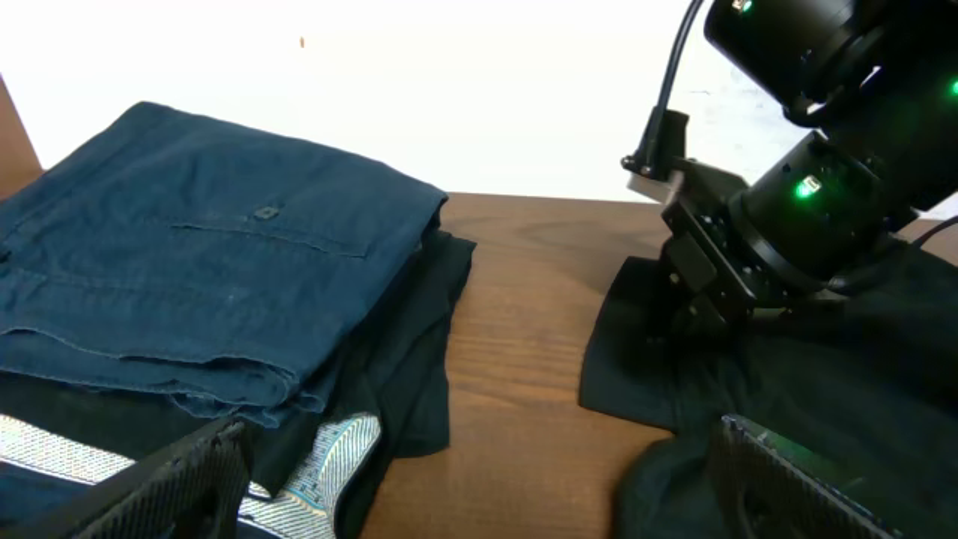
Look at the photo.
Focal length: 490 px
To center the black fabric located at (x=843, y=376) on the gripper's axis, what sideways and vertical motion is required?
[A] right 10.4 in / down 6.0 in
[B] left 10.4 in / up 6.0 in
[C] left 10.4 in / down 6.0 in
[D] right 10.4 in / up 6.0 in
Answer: [A]
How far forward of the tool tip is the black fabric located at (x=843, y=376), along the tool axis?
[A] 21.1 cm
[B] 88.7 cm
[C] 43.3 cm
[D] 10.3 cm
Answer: [A]
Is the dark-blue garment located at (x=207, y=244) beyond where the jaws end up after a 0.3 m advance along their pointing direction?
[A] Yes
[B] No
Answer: [B]
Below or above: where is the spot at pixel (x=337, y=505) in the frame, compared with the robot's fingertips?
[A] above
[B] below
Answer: [B]
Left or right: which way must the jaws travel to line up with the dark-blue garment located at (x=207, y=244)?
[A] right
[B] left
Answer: [B]
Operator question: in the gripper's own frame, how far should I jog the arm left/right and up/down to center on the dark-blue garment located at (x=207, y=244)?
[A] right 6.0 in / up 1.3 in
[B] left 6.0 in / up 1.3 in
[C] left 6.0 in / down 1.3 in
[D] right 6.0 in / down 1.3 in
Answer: [C]
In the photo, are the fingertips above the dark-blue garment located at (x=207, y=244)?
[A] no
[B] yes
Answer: [A]
